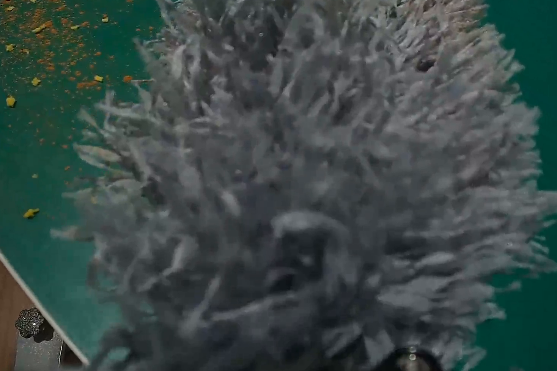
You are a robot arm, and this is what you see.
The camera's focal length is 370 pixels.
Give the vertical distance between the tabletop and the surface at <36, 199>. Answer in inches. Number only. 0.0
